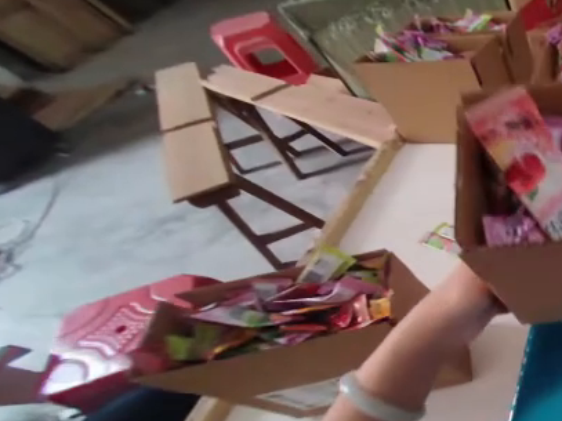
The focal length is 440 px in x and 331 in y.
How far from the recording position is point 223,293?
54.2 cm

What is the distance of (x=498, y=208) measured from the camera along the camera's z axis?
207 millimetres

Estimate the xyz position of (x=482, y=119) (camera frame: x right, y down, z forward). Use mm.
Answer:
(71, -54, 185)

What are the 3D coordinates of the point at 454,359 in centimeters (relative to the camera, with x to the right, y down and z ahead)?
(14.6, 20.5, 45.1)

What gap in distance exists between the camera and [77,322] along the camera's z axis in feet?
4.25

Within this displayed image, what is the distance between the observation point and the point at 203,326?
20.64 inches

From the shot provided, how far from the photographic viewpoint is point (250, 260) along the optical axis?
204.6cm

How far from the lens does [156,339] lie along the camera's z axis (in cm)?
50.7

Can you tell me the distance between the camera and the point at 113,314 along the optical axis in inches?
50.06

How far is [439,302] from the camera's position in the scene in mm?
269

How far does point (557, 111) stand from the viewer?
22.9 cm
